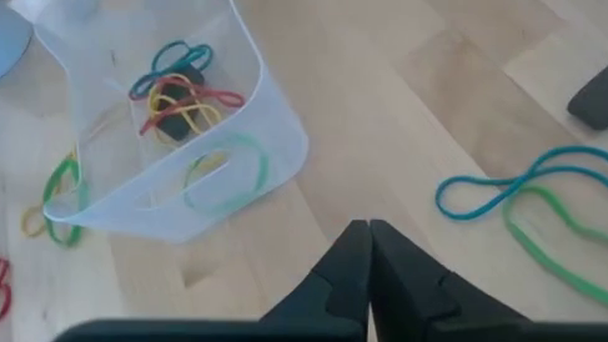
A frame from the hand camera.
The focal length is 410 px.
Operator: From the camera's viewpoint, is the surface at (182, 268) closer in than the surface at (417, 326)?
Robot: no
Operator: Say how far the surface at (431, 121) is from the surface at (455, 150). A rough figure will do. Use a full sentence.
Robot: In the real scene, the surface at (431, 121) and the surface at (455, 150) are separated by 24 mm, point to point.
Operator: How far is the surface at (71, 43) from where the picture was taken? A rough figure will do. Tell me briefly.
Robot: The surface at (71, 43) sits 437 mm from the camera.
Operator: Camera distance of the surface at (455, 150)? A rough figure will do. Use a full sentence.
Robot: Relative to the camera, the surface at (455, 150) sits at a depth of 225 mm.
